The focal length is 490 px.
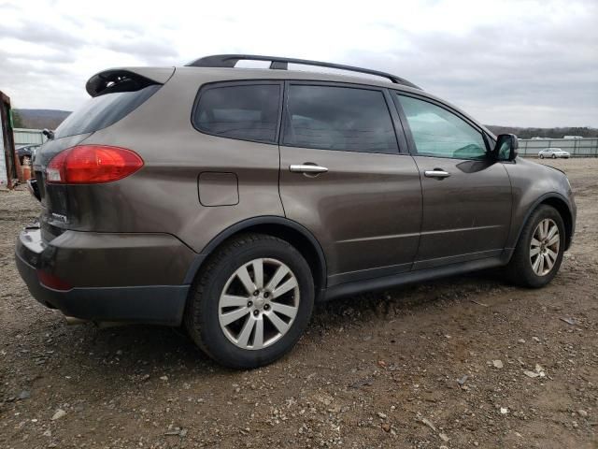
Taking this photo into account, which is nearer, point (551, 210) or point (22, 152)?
point (551, 210)

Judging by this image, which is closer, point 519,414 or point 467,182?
point 519,414

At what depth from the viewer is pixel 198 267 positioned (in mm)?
2512

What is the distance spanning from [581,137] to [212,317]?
66.4 metres

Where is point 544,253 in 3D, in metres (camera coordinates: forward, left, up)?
(4.34, -2.18, -0.26)

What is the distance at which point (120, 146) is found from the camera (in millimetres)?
2365

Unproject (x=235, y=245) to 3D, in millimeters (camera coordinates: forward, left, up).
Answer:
(2613, 339, -113)

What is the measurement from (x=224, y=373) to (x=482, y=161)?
8.43 ft

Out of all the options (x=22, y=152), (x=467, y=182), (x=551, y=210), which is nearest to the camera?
(x=467, y=182)

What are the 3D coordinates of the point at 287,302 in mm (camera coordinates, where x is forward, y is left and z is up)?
(2861, 69, -459)

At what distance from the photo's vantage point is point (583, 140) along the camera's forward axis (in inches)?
2216

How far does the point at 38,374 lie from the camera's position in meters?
2.76

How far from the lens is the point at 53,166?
243 centimetres

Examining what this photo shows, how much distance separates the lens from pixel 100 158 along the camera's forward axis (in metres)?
2.32

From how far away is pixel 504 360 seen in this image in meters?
2.96

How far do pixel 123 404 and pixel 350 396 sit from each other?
1162 mm

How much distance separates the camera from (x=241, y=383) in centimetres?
266

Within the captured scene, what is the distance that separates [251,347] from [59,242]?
114 cm

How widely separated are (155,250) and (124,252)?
5.6 inches

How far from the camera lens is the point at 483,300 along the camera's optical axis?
4.01 metres

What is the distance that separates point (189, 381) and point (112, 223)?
3.20 ft

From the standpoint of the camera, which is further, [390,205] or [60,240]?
[390,205]

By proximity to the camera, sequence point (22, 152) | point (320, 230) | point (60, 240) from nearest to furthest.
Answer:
point (60, 240) < point (320, 230) < point (22, 152)
